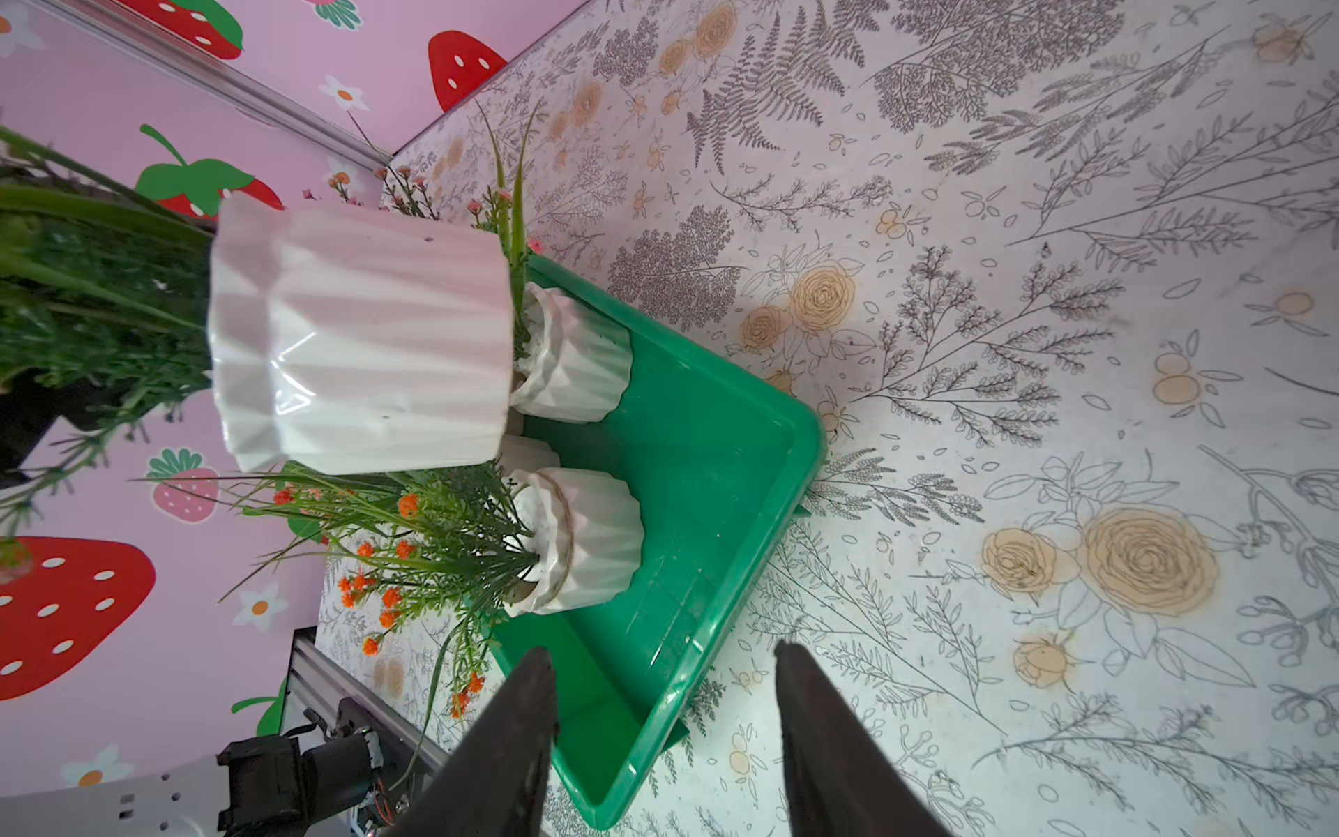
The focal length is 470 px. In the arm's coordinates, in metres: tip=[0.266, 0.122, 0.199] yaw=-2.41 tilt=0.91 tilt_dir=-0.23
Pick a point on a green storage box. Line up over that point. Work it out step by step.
Green storage box: at (713, 446)
Spot straight below the gripper: (882, 594)
Error right in the image: about -0.097 m
Error up in the image: about 0.082 m
Image right, in the arm's axes = (cos(yaw), sin(yaw)) = (cos(-2.41), sin(-2.41)) = (-0.744, -0.668)
Image up, in the arm's axes = (-sin(yaw), cos(yaw)) = (0.668, -0.744)
Move = error right * image right + error up * image up = -0.097 * (-0.744, -0.668) + 0.082 * (0.668, -0.744) = (0.127, 0.004) m
Target = tip + move = (0.266, 0.122) + (0.127, 0.004) = (0.393, 0.126) m
Distance to move = sqrt(0.127^2 + 0.004^2) = 0.127 m
Already lined up (within 0.02 m)? 0.127 >= 0.02, so no
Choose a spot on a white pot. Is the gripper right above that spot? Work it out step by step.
White pot: at (360, 303)
Spot straight below the gripper: (882, 594)
Error right in the image: about -0.093 m
Error up in the image: about 0.090 m
Image right, in the arm's axes = (cos(yaw), sin(yaw)) = (cos(-2.41), sin(-2.41)) = (-0.744, -0.668)
Image up, in the arm's axes = (-sin(yaw), cos(yaw)) = (0.668, -0.744)
Move = error right * image right + error up * image up = -0.093 * (-0.744, -0.668) + 0.090 * (0.668, -0.744) = (0.129, -0.005) m
Target = tip + move = (0.266, 0.122) + (0.129, -0.005) = (0.395, 0.117) m
Distance to move = sqrt(0.129^2 + (-0.005)^2) = 0.129 m
Lined up (within 0.02 m)? 0.129 >= 0.02, so no
